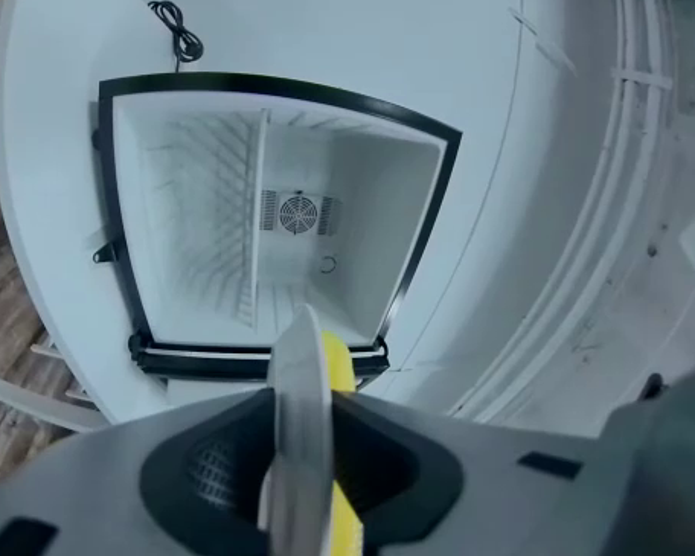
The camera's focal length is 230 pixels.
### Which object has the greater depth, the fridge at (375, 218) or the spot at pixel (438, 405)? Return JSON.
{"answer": "spot at pixel (438, 405)"}

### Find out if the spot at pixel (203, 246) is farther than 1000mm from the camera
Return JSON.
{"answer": false}

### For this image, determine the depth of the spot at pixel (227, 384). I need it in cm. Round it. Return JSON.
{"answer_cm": 35}

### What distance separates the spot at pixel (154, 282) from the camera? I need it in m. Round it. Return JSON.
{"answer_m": 0.29}

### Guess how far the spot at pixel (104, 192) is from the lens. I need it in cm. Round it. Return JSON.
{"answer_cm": 18}

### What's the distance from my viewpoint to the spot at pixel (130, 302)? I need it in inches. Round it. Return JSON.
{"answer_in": 11}

